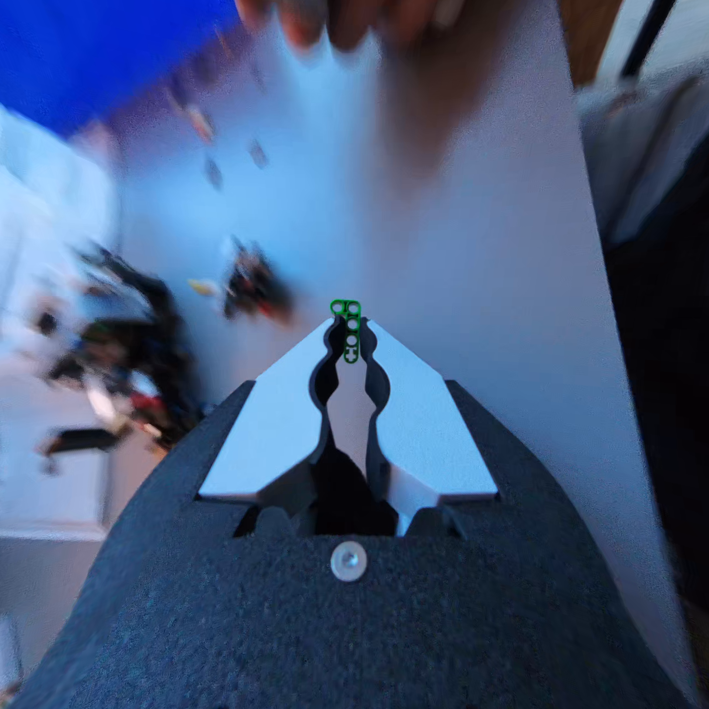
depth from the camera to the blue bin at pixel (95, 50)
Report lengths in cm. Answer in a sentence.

I'd estimate 26.8 centimeters.

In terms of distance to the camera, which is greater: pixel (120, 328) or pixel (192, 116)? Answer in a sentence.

Pixel (192, 116) is deeper.

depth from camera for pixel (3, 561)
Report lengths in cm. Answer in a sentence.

The camera is 27.1 centimeters from pixel (3, 561).

